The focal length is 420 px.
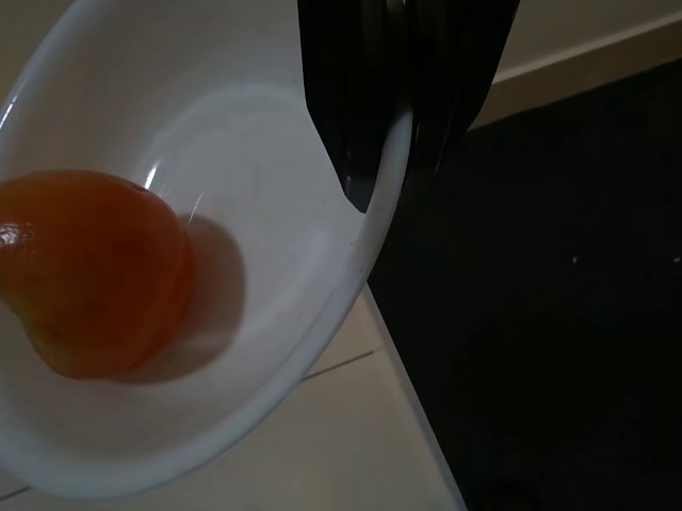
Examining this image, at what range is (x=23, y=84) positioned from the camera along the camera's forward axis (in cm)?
15.3

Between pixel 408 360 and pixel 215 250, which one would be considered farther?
pixel 408 360

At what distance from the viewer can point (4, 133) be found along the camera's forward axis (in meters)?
0.151

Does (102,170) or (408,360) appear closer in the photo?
(102,170)

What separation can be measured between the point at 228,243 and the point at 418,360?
0.510 metres

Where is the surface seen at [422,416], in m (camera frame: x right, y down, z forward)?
(0.108, 0.205, 0.561)

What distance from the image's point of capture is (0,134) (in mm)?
151

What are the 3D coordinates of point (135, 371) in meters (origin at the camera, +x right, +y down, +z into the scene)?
(-0.066, 0.035, 0.134)

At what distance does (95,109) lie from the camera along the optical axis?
0.163 metres

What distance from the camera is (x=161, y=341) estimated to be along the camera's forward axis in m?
0.143

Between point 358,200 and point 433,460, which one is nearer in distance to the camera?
point 358,200

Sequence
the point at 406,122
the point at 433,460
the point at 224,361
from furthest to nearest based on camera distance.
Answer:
the point at 433,460
the point at 224,361
the point at 406,122

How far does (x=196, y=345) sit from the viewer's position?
137 millimetres

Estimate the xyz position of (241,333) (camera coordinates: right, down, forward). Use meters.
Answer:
(-0.032, 0.023, 0.135)

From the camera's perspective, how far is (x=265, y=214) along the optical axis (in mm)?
139

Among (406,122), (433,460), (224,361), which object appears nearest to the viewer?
(406,122)

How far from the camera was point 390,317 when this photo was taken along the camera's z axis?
647 mm

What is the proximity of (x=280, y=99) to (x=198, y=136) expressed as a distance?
0.127ft

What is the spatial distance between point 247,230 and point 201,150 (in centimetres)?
4.2

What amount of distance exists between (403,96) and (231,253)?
0.089 metres

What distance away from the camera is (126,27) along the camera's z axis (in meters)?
0.151

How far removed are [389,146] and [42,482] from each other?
0.114 meters

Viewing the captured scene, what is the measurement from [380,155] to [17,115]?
0.500 ft
